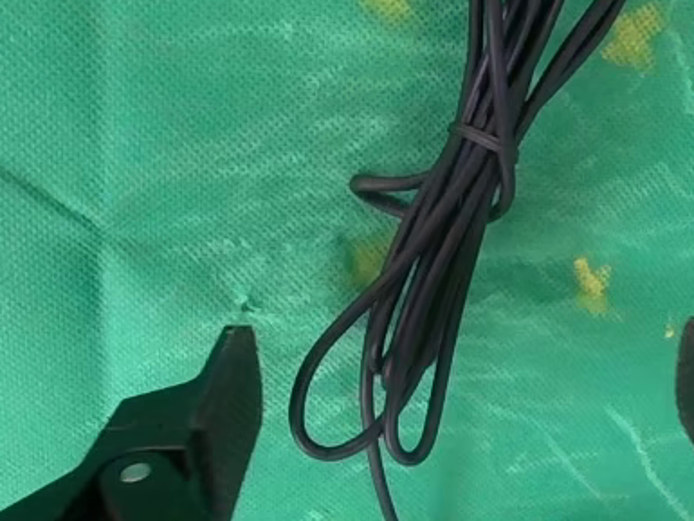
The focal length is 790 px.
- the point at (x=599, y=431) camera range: 0.203 m
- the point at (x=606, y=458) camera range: 0.206 m
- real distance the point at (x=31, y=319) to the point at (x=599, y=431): 0.142 m
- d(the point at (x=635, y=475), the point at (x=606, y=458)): 0.011 m
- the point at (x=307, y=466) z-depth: 0.196 m
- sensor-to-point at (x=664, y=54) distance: 0.177 m
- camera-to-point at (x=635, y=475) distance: 0.209 m
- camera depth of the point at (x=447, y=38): 0.170 m
